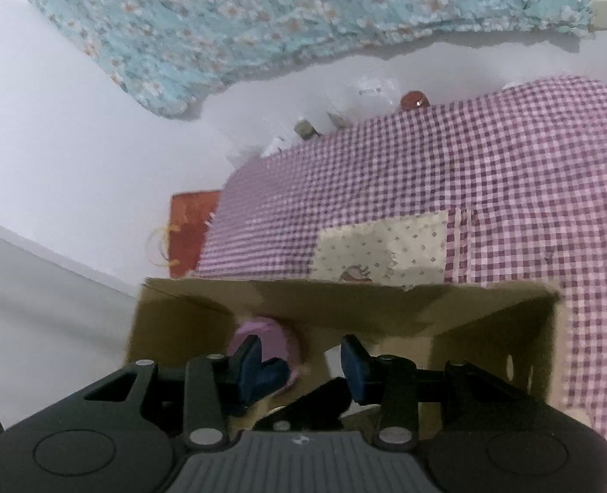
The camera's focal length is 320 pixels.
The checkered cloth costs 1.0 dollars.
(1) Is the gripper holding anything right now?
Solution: Nothing that I can clearly see
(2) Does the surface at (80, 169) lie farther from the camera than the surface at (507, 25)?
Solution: Yes
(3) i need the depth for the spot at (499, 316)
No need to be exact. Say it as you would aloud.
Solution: Thirteen centimetres
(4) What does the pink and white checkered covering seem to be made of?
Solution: Woven fabric
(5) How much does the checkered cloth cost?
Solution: 1.0 dollars
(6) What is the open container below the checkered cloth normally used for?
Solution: It is normally used for storing or carrying things.
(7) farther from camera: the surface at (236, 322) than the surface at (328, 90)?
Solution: No
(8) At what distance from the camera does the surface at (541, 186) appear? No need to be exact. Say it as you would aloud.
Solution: Nineteen centimetres
